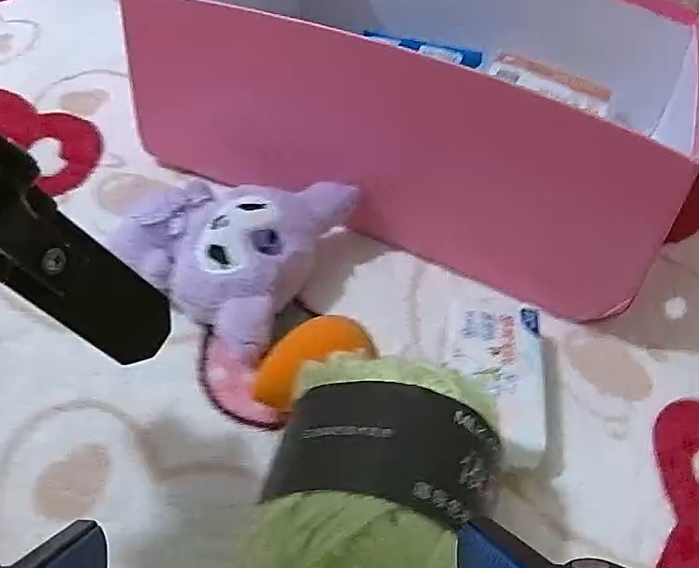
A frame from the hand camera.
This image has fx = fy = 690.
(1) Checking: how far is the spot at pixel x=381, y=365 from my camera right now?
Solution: 228 mm.
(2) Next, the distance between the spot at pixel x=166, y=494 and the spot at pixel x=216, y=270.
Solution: 100 mm.
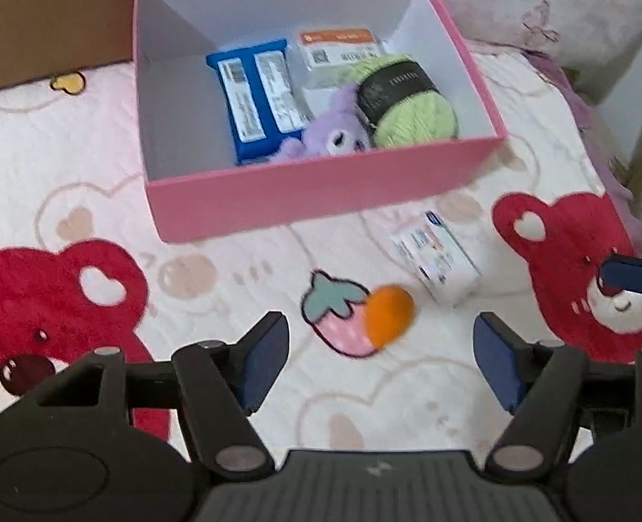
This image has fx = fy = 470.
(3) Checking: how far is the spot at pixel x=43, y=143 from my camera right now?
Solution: 382 mm.
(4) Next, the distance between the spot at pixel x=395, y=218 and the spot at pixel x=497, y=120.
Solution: 132 mm.
